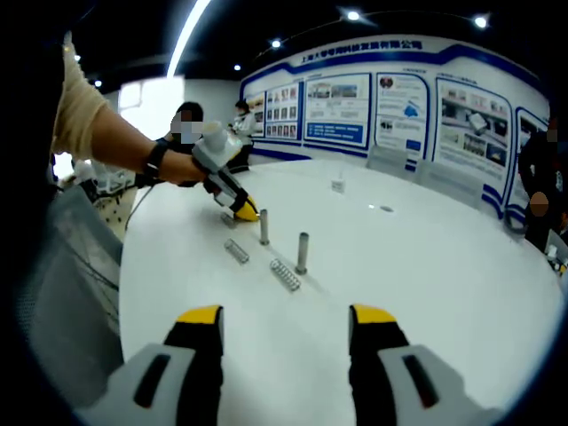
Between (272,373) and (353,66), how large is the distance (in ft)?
9.344

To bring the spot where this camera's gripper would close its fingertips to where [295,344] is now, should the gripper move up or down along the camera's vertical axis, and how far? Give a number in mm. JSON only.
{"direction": "down", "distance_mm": 57}

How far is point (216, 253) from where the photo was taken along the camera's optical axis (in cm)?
27.2

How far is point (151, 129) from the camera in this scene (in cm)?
310.9

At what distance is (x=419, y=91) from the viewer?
1.273 meters

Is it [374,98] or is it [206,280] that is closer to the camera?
[206,280]

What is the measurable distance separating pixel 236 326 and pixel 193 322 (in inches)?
4.06

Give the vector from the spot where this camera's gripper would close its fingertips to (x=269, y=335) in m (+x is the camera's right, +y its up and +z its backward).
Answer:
(-0.021, -0.051, -0.032)

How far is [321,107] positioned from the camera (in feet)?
7.897

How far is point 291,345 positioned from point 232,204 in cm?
25.5

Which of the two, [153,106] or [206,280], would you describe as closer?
[206,280]

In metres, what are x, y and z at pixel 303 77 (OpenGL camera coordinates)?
(0.271, 2.357, -2.442)

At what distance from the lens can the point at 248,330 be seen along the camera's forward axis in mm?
160

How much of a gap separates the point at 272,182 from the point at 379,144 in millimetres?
1919

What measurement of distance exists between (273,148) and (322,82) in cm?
173.9

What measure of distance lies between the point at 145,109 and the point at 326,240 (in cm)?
486.7

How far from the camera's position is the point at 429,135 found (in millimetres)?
1404

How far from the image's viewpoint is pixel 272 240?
0.311 m

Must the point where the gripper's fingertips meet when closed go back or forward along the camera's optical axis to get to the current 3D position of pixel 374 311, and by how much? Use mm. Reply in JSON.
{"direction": "back", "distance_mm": 37}

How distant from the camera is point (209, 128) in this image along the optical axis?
25.4 cm

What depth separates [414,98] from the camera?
1360 mm

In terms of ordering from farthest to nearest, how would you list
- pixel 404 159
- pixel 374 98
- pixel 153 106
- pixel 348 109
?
pixel 153 106 → pixel 348 109 → pixel 374 98 → pixel 404 159

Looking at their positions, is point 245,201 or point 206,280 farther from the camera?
point 245,201

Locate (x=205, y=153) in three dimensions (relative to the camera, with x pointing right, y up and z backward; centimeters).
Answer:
(-13.3, 10.9, -27.1)

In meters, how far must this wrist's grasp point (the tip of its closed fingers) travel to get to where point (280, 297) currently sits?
0.084

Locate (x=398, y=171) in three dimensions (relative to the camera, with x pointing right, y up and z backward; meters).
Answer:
(1.153, 0.496, -1.647)

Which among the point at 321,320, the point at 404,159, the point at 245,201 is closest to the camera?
the point at 321,320
